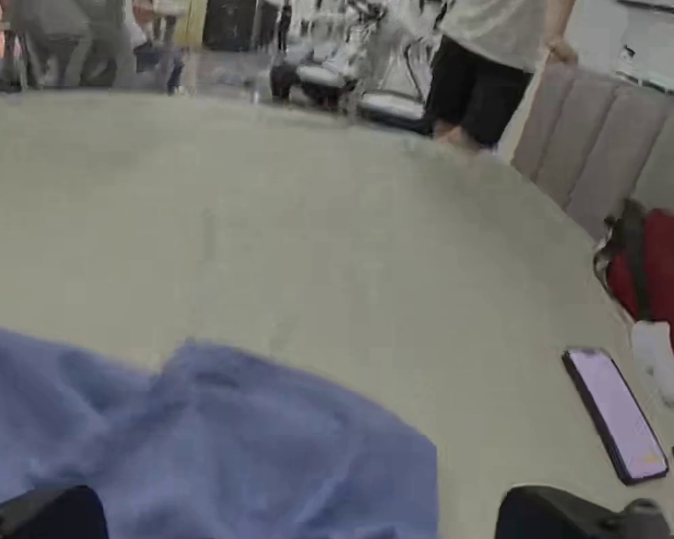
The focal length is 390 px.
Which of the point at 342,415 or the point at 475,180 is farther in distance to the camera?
the point at 475,180

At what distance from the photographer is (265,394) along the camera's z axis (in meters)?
0.25

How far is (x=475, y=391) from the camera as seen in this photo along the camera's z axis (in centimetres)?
31.1

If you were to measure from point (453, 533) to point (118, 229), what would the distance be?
437 millimetres

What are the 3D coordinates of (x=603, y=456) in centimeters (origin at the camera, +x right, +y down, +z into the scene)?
(24.7, 16.1, 27.3)

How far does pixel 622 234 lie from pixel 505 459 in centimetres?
47.5

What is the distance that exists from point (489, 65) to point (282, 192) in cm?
108.9

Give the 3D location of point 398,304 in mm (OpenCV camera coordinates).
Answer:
(63, 35, 393)

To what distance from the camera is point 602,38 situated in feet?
7.41

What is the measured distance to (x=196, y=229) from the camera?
1.414ft

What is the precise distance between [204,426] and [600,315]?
535 mm

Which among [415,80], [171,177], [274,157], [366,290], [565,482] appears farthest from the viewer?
[415,80]

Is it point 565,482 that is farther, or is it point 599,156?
point 599,156

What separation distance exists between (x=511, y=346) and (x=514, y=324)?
0.04 meters

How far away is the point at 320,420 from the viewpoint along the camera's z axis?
232mm

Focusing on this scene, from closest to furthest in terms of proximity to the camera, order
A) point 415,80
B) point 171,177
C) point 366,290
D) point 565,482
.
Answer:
point 565,482 → point 366,290 → point 171,177 → point 415,80

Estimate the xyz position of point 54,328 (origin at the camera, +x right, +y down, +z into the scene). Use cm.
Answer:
(-23.1, 4.4, 25.9)

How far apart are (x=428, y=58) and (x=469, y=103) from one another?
5.360 ft

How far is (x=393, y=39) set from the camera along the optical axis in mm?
2548

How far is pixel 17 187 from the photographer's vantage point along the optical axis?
44.0 centimetres

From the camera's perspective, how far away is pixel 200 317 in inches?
12.37

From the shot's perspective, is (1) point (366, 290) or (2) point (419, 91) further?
(2) point (419, 91)

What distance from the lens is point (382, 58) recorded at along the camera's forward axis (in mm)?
3347
